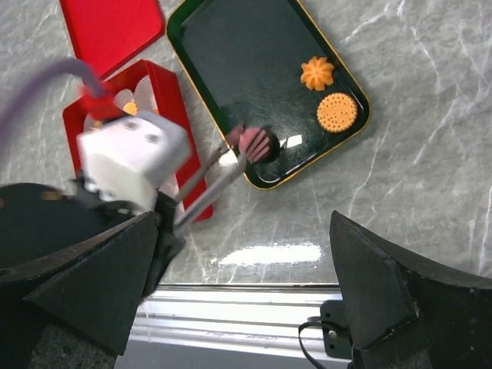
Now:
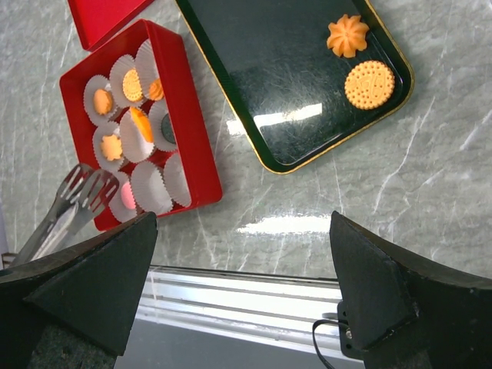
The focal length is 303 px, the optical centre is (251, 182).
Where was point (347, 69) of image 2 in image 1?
[318, 100]
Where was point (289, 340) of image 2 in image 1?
[277, 346]
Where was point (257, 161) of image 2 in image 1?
[244, 179]
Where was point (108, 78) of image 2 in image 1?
hidden
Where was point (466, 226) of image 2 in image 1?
[423, 228]
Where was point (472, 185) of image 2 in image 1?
[425, 193]
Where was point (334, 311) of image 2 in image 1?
[318, 315]
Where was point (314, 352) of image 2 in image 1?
[300, 356]
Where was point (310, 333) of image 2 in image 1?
[296, 337]
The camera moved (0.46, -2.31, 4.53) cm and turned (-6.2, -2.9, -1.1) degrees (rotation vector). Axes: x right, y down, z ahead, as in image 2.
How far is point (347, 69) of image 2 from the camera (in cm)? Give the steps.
In image 1: (318, 100)
Lens distortion: small
Without the rotation = (318, 100) rotated by (6.2, 2.9, 1.1) degrees = (339, 64)
Disparity in x = 339 − 347 = -8 px, too small to triangulate
Depth ≈ 32.4 cm
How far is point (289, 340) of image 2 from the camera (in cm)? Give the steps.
In image 1: (277, 346)
Lens distortion: small
Without the rotation = (277, 346) rotated by (6.2, 2.9, 1.1) degrees = (288, 307)
Disparity in y = 307 − 340 = -33 px
Pixels from centre = 307 − 182 = 125 px
Depth = (focal length × move down − pixels from centre × move ahead) / disparity = (303 × (-2.31) − 125 × 4.53) / (-33) = (-699.93 − 566.25) / (-33) = -1266.18 / (-33) = 38.4 cm
